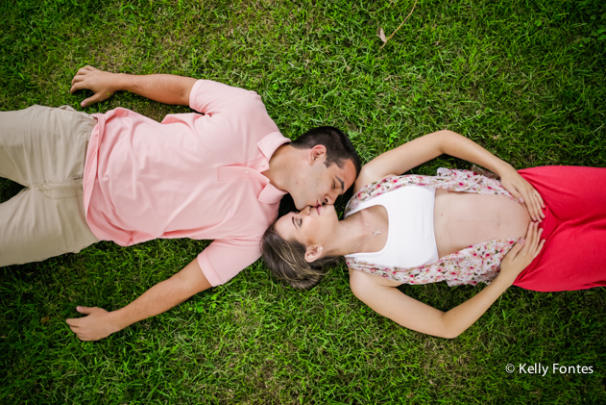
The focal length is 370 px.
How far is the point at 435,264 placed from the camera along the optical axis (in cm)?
307

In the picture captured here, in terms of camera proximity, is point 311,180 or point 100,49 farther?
point 100,49

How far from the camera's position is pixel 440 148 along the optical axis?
3223 millimetres

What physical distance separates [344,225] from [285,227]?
1.62ft

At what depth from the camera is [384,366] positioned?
352cm

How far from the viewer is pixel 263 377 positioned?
3545 millimetres

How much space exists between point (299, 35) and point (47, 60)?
8.24 feet

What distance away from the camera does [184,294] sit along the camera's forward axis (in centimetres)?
332

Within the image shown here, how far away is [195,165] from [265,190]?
60cm

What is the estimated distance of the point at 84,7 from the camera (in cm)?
367

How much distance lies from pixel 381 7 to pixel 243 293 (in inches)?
124

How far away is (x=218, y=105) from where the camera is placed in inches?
124

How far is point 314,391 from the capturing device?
3514 mm

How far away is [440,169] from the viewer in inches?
132

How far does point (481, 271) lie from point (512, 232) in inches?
16.5

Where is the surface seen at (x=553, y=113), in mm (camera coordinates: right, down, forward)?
(2456, -866, 3505)

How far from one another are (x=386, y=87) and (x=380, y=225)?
144cm

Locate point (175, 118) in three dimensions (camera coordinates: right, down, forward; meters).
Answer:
(-1.12, -0.73, 3.23)

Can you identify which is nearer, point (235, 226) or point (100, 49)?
point (235, 226)

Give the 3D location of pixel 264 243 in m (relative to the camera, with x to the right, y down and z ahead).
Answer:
(-0.32, 0.35, 3.11)

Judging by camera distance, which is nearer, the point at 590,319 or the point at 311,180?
the point at 311,180
